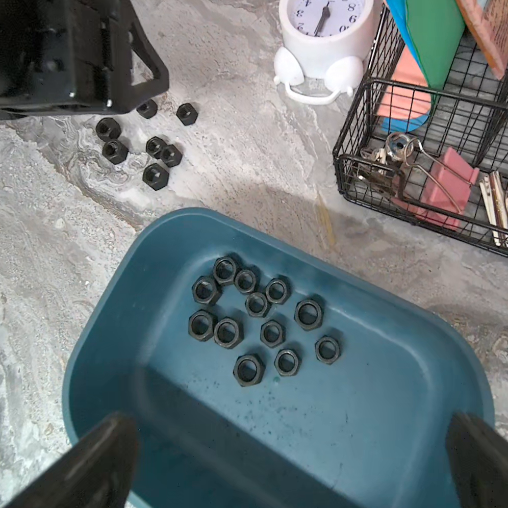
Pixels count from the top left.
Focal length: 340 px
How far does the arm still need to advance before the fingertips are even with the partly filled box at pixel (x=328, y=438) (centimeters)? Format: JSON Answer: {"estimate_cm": 9.6}
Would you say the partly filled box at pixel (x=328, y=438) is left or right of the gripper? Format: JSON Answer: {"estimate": "right"}
